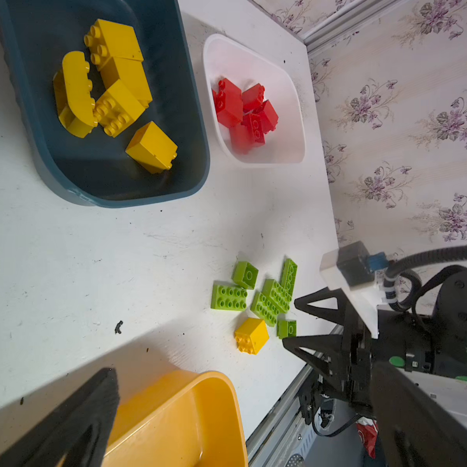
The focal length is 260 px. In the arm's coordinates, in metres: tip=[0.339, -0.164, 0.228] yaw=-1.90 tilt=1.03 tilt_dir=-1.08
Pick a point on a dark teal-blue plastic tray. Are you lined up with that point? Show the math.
Dark teal-blue plastic tray: pixel (87, 169)
Spot straight below the gripper: (68, 326)
Error right in the image ≈ -0.002 m
Error up in the image ≈ 0.140 m
Image right, in the arm's axes = (cos(yaw), sin(yaw)) = (cos(-1.90), sin(-1.90)) = (-0.323, -0.946)
Image up, in the arm's axes = (-sin(yaw), cos(yaw)) = (0.946, -0.323)
Move = error right · image right + error up · image up = -0.002 · (-0.323, -0.946) + 0.140 · (0.946, -0.323) = (0.133, -0.043) m
New position = tip + move = (0.339, -0.164) + (0.133, -0.043) = (0.472, -0.207) m
Distance to move = √(0.133² + (-0.043)²) = 0.140 m
Lined up (within 0.02 m)? 0.140 ≥ 0.02, so no
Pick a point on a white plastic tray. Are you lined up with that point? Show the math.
White plastic tray: pixel (230, 60)
Spot straight below the gripper: (68, 326)
Error right in the image ≈ 0.155 m
Error up in the image ≈ 0.345 m
Image right, in the arm's axes = (cos(yaw), sin(yaw)) = (cos(-1.90), sin(-1.90)) = (-0.323, -0.946)
Image up, in the arm's axes = (-sin(yaw), cos(yaw)) = (0.946, -0.323)
Move = error right · image right + error up · image up = 0.155 · (-0.323, -0.946) + 0.345 · (0.946, -0.323) = (0.276, -0.258) m
New position = tip + move = (0.339, -0.164) + (0.276, -0.258) = (0.615, -0.422) m
Distance to move = √(0.276² + (-0.258)²) = 0.378 m
Lined up (within 0.02 m)? 0.378 ≥ 0.02, so no
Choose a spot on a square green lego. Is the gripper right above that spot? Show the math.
Square green lego: pixel (227, 297)
Spot straight below the gripper: (68, 326)
Error right in the image ≈ 0.195 m
Error up in the image ≈ 0.020 m
Image right, in the arm's axes = (cos(yaw), sin(yaw)) = (cos(-1.90), sin(-1.90)) = (-0.323, -0.946)
Image up, in the arm's axes = (-sin(yaw), cos(yaw)) = (0.946, -0.323)
Move = error right · image right + error up · image up = 0.195 · (-0.323, -0.946) + 0.020 · (0.946, -0.323) = (-0.044, -0.191) m
New position = tip + move = (0.339, -0.164) + (-0.044, -0.191) = (0.295, -0.355) m
Distance to move = √((-0.044)² + (-0.191)²) = 0.196 m
Lined up (within 0.02 m)? 0.196 ≥ 0.02, so no
